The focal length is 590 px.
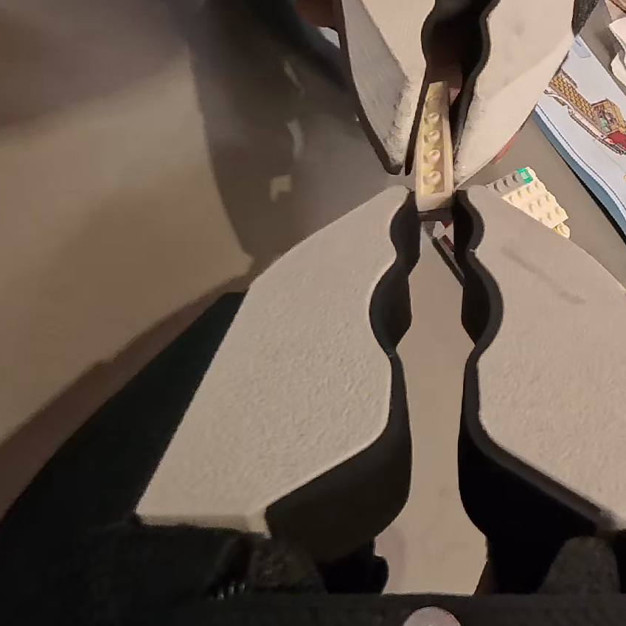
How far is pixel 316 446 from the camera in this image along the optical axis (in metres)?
0.075

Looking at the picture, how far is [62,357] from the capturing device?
0.181 meters

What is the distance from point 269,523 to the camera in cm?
7.0

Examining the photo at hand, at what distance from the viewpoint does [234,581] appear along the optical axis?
0.068 meters

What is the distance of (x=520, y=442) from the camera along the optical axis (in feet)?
0.230

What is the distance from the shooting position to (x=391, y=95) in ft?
0.438

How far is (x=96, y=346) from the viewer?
0.611ft

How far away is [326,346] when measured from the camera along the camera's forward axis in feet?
0.289

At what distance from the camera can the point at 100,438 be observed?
0.269 feet
